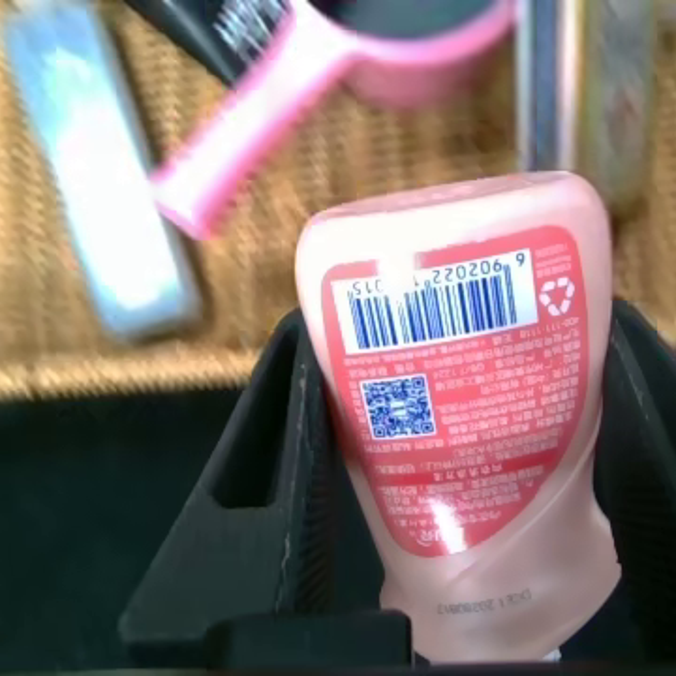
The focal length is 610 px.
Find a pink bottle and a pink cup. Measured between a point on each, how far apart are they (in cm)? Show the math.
Pink bottle: at (457, 273), depth ~ 9.2 cm
Pink cup: at (402, 74), depth ~ 19.3 cm
Difference across the image ~ 7.4 cm
Depth difference = 19.3 - 9.2 = 10.1 cm
Total distance = sqrt(difference across the image**2 + depth difference**2) = sqrt(7.4**2 + 10.1**2) = 12.5 cm
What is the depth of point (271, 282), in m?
0.240
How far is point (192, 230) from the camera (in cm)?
17.1
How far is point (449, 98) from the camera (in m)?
0.239
